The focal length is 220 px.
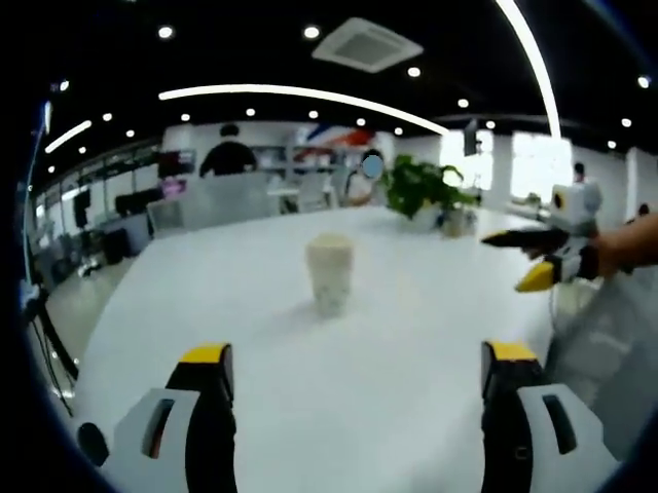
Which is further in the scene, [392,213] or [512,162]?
[512,162]

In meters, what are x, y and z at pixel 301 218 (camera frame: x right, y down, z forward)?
(-0.247, -0.172, 1.062)

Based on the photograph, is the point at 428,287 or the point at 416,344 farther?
the point at 428,287

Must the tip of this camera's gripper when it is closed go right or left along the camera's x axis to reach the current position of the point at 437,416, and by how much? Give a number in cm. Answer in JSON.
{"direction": "right", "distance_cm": 8.6}

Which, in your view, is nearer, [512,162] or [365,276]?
[365,276]

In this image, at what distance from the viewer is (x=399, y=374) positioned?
0.218m

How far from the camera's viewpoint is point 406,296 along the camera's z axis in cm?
38.3

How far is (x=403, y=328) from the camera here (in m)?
0.299

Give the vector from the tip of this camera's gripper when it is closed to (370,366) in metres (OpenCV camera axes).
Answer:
(0.025, 0.082, 0.109)

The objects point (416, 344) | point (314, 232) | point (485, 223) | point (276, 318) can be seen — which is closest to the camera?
point (416, 344)

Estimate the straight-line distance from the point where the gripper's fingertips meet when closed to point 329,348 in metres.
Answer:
0.156

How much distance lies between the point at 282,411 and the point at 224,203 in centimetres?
106.9

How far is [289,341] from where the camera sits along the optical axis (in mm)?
269

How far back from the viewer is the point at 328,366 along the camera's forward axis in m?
0.232

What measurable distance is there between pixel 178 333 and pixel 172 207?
1.818 metres

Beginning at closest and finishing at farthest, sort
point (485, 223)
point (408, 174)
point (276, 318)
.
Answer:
point (276, 318) → point (408, 174) → point (485, 223)

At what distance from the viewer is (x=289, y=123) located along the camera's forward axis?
4607 mm

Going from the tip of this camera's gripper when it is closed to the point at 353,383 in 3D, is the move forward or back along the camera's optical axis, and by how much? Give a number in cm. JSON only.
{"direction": "forward", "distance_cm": 8.4}

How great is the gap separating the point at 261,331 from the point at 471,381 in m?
0.284

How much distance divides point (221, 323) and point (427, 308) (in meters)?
0.336

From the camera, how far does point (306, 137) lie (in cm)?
497.4

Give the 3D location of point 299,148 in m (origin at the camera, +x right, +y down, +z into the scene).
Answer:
(-1.296, -2.613, 4.947)

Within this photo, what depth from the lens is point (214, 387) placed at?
6.0cm

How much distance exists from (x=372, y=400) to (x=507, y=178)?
5895mm

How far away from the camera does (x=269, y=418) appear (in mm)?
156

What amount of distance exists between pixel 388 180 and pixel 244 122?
4919 millimetres

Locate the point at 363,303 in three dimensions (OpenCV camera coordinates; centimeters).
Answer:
(2.0, 8.5, 36.3)
